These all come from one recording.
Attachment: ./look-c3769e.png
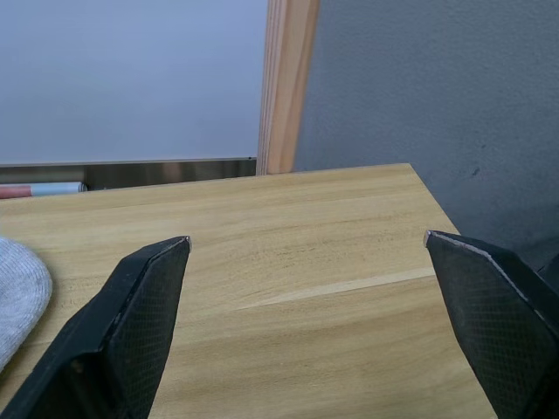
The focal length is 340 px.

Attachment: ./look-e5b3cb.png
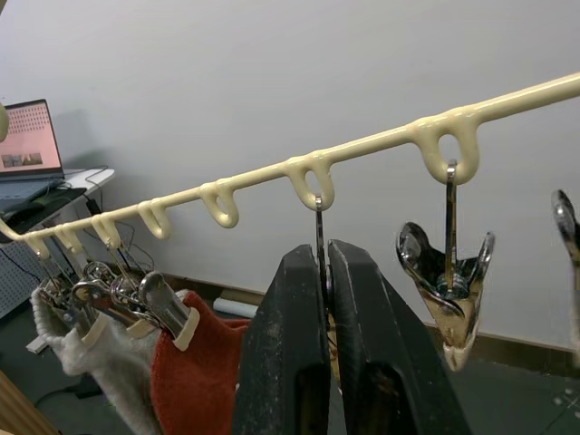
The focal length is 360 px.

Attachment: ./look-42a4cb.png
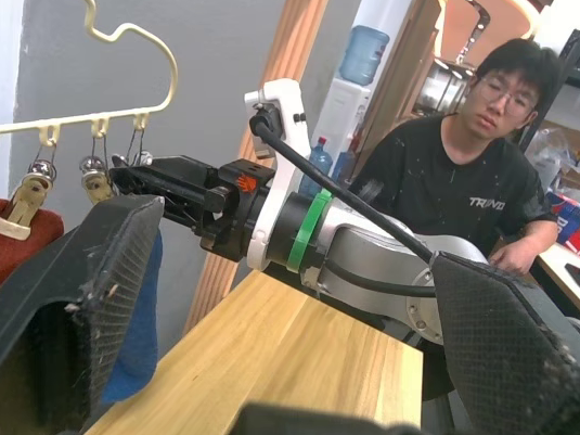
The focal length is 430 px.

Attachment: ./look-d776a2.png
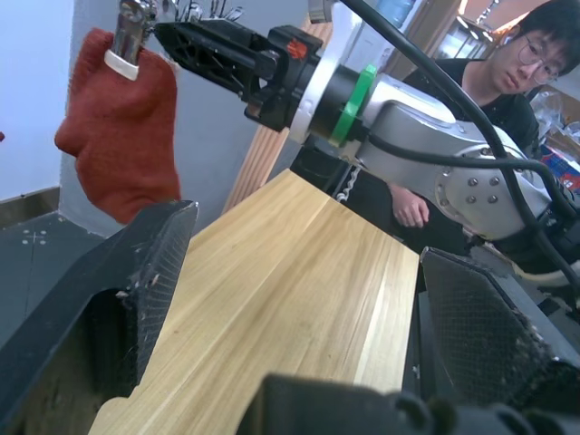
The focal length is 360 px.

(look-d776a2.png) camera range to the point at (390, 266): 0.564m
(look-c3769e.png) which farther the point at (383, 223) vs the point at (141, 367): The point at (383, 223)
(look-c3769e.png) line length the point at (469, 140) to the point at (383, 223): 0.430m
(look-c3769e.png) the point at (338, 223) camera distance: 0.232m
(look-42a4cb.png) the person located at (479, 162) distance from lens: 1.044m
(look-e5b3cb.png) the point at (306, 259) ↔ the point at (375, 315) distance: 0.023m
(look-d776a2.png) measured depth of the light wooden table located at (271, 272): 0.435m
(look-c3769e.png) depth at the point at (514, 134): 0.566m
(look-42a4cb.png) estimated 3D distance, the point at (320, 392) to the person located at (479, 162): 0.766m
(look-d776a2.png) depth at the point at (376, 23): 0.161m
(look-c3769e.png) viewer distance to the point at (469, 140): 0.566m
